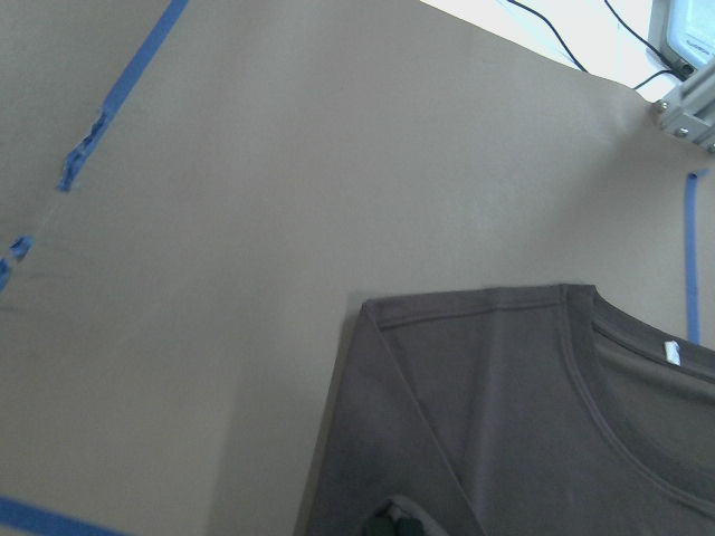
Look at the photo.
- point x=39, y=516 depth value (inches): 8.6
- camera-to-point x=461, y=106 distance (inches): 14.9
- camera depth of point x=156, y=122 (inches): 12.1
